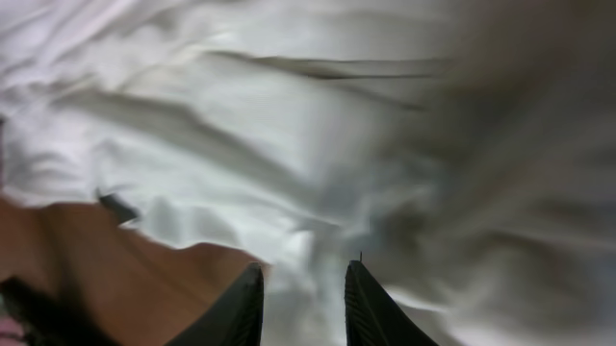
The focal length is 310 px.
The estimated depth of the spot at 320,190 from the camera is 0.12 metres.
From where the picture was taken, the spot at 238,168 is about 0.13 metres away.
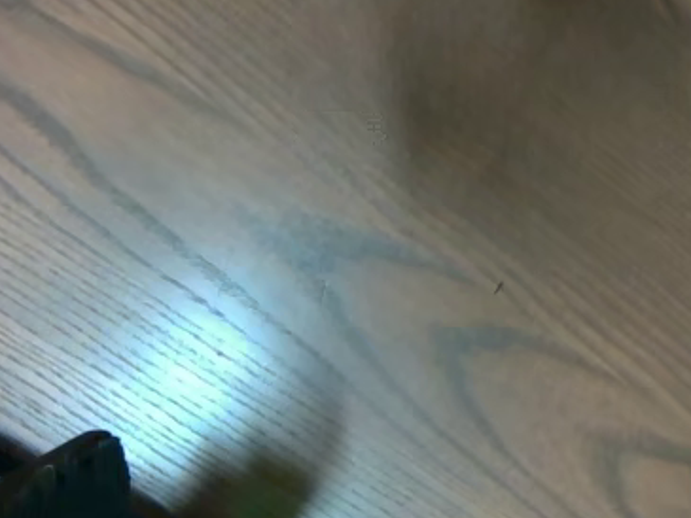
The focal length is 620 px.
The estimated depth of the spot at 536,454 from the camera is 0.34 metres.
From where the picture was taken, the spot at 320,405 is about 0.34 metres away.
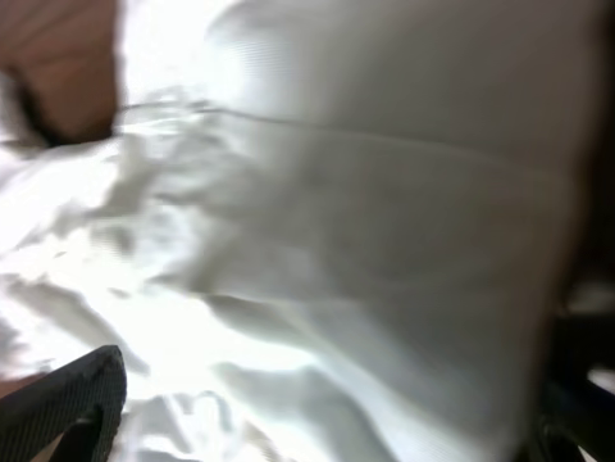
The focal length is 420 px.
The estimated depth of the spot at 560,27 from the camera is 0.07 metres.
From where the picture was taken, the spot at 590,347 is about 0.08 metres away.
